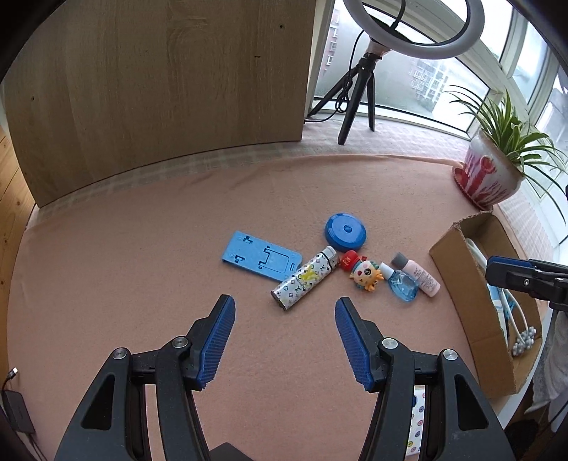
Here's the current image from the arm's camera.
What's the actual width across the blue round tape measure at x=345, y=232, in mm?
49 mm

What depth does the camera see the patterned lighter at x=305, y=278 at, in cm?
20.7 cm

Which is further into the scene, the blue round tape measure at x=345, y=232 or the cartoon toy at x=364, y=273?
the blue round tape measure

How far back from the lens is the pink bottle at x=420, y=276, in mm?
220 mm

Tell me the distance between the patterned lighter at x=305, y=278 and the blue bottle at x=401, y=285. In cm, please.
10.9 cm

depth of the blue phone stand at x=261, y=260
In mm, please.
219 mm

